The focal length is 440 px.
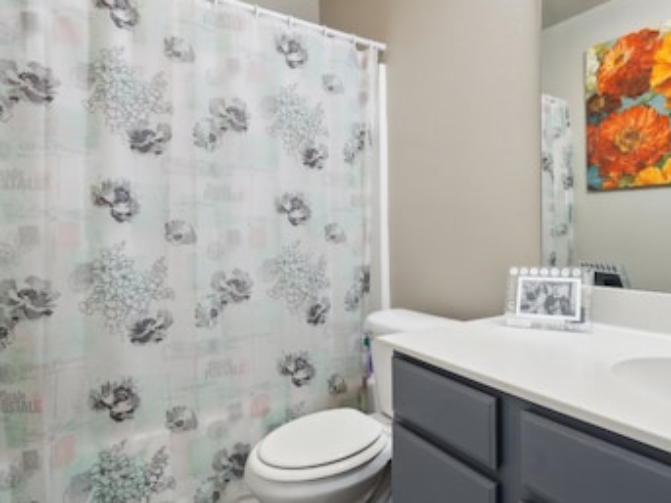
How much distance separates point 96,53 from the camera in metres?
1.58

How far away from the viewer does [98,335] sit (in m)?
1.61

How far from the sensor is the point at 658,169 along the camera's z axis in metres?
0.96

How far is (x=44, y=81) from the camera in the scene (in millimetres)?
1512

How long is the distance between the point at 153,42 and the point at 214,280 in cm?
85

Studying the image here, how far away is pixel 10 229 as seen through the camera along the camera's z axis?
1.50 m

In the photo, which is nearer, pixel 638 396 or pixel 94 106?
pixel 638 396

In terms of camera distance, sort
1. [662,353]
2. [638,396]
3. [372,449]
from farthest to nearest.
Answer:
[372,449]
[662,353]
[638,396]

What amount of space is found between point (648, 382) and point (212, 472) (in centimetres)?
151

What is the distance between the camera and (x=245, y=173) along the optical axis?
176cm

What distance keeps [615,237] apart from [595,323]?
0.25 m

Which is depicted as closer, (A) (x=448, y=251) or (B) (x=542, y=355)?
(B) (x=542, y=355)

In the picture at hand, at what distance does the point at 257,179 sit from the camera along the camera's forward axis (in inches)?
70.0

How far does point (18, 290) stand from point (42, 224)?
0.67 ft

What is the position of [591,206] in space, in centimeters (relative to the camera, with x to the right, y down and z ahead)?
(73, -13, 111)

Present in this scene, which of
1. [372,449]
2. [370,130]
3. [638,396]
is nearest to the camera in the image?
[638,396]

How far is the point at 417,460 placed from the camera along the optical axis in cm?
100

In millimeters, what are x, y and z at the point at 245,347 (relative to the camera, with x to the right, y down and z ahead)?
(-306, 357, 1787)

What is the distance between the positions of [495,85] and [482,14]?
0.27m

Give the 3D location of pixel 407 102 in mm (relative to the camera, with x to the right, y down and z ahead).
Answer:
(335, -649, 1843)

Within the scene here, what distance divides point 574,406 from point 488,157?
1.00 metres

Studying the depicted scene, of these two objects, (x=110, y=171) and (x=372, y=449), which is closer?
(x=372, y=449)

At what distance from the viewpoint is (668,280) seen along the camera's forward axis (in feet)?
3.08
